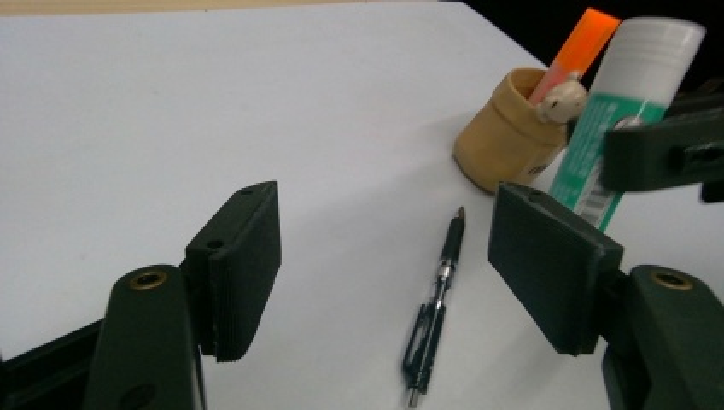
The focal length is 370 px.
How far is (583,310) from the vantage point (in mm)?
75

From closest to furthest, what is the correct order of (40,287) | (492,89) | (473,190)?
(40,287)
(473,190)
(492,89)

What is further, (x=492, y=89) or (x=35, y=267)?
(x=492, y=89)

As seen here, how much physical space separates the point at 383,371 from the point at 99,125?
0.756 ft

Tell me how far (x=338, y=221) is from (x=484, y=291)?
0.107 m

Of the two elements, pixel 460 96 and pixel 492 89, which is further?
pixel 492 89

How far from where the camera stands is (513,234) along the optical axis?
97 mm

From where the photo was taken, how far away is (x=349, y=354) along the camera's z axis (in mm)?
194

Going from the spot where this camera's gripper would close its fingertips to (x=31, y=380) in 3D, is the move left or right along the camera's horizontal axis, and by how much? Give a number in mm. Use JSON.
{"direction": "left", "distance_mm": 64}

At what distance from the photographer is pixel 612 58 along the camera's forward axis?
13.7 cm

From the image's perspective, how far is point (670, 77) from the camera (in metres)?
0.128

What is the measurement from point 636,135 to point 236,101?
255 millimetres

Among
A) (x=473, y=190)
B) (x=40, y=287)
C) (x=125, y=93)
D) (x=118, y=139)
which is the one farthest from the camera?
(x=473, y=190)

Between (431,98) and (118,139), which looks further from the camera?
(431,98)

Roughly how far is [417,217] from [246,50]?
21.4cm

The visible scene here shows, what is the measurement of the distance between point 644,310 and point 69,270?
0.734 ft

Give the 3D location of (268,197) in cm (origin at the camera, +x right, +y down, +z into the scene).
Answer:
(-2.4, -0.2, 9.8)

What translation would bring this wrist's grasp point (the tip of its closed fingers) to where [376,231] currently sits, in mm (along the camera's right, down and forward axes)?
(0, 12, 137)

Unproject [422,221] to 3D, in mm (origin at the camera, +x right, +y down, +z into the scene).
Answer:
(45, 12, 267)

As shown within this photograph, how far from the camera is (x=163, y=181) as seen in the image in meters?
0.225

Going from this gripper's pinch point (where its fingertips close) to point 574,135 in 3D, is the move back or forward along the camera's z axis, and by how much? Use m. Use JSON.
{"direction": "forward", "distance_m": 0.036}

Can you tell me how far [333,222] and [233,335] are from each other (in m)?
0.166

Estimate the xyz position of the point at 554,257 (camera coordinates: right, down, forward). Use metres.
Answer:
(0.043, 0.012, 0.082)

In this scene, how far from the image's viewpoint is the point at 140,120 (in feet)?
0.812

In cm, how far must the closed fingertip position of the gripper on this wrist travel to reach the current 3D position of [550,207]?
4.3

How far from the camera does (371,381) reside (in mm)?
189

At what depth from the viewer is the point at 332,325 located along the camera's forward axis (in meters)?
0.201
